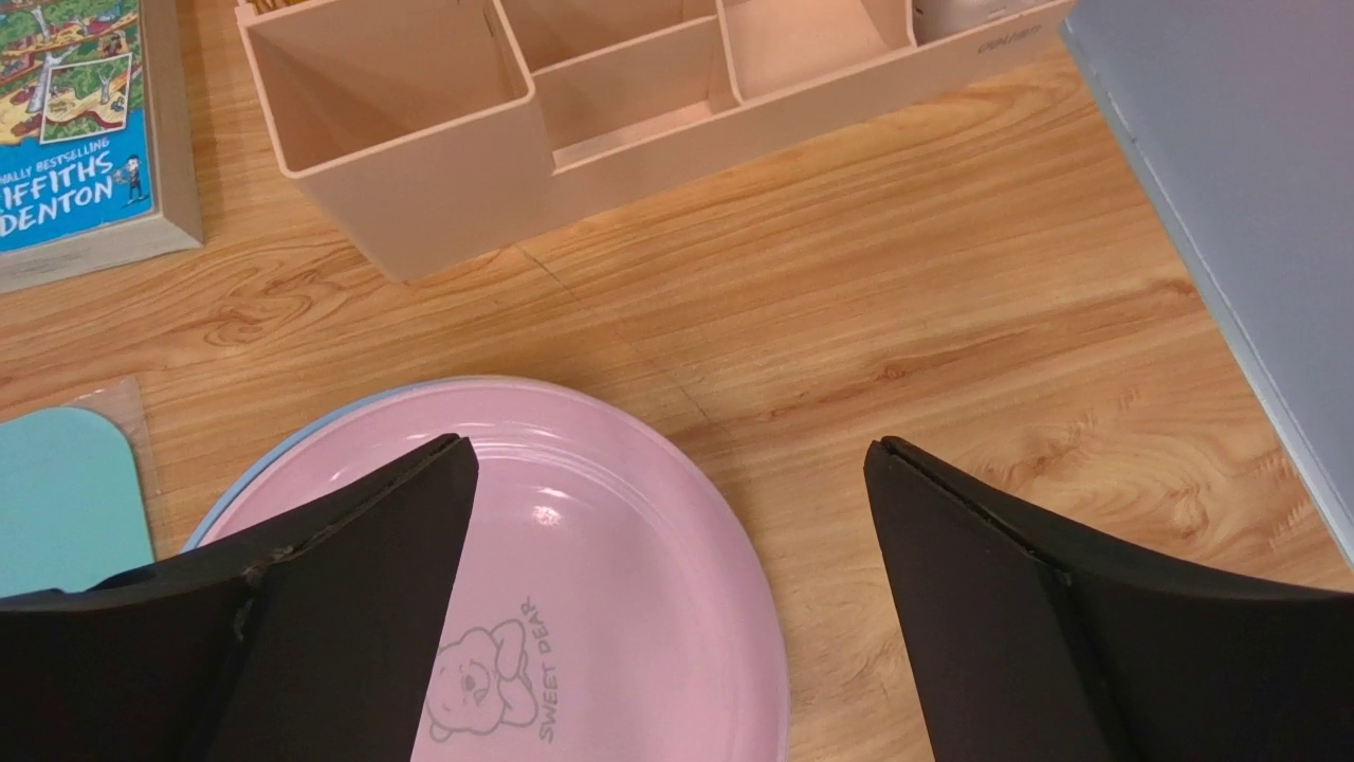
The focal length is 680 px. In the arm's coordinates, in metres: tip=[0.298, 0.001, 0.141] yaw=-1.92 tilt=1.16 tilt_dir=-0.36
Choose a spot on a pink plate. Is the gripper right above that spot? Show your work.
Pink plate: at (636, 540)
Going straight down, the gripper lands at: (664, 504)
Offset right in the picture ≈ -0.010 m
Offset up in the picture ≈ -0.012 m
Picture right, in the arm's axes = (cos(yaw), sin(yaw)) = (cos(-1.92), sin(-1.92)) = (-0.342, -0.940)
Picture up, in the arm's axes = (-sin(yaw), cos(yaw)) = (0.940, -0.342)
Move = offset right × picture right + offset up × picture up = -0.010 × (-0.342, -0.940) + (-0.012) × (0.940, -0.342) = (-0.008, 0.014) m
New position = tip + move = (0.298, 0.001) + (-0.008, 0.014) = (0.290, 0.015) m
Length of the move = √((-0.008)² + 0.014²) = 0.016 m
Lined up (within 0.02 m)? 0.016 < 0.02, so yes
